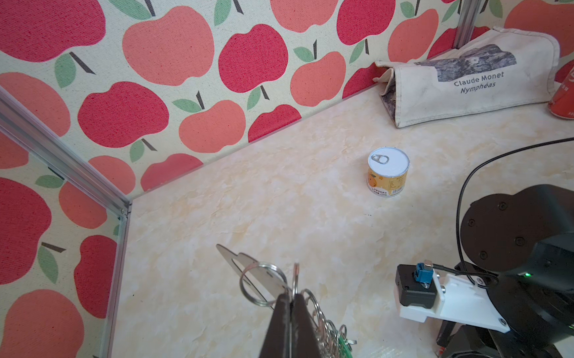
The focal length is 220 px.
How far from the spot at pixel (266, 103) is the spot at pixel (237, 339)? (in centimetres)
Best guess: 53.8 cm.
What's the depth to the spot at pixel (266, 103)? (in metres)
Approximately 0.654 m.
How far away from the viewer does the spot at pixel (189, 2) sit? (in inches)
18.1 in from the camera.
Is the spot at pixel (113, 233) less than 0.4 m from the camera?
No
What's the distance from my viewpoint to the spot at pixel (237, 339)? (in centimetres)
About 35.6 cm from the camera.
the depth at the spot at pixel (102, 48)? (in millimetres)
Maybe 450 mm.
